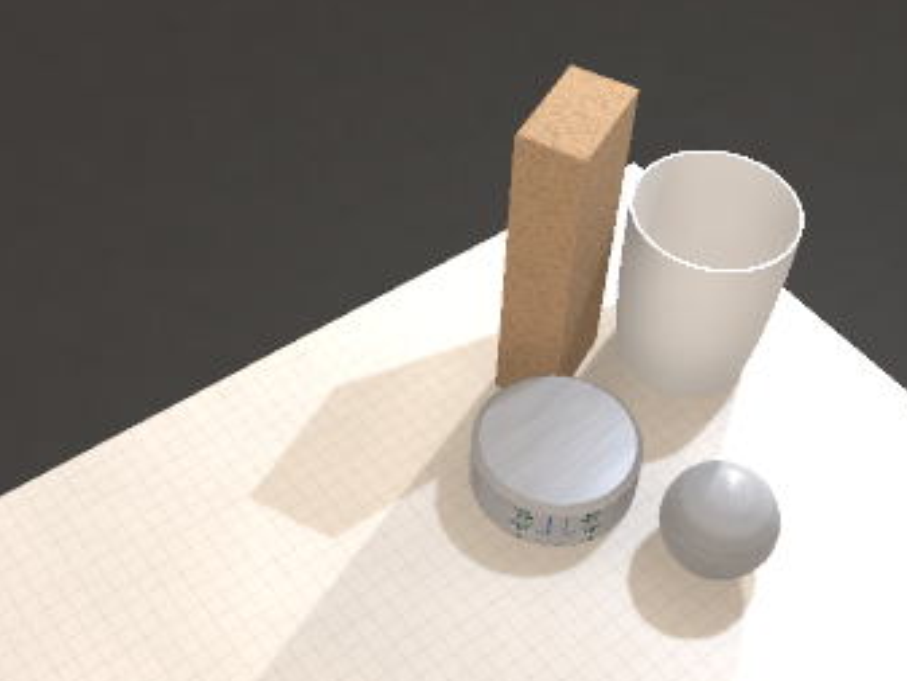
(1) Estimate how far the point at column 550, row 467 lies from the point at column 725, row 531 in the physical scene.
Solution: Roughly 3.5 inches
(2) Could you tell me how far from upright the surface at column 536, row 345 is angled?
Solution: Roughly 0 deg
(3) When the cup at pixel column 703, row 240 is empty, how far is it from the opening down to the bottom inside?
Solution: Roughly 3.9 inches
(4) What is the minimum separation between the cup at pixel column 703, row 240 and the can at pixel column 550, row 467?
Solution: Roughly 1.4 inches
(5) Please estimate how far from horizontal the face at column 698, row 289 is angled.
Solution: Roughly 89 deg
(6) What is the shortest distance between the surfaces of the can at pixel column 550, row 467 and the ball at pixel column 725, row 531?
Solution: Roughly 0.6 inches
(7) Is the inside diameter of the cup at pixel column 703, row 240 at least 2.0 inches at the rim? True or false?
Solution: True
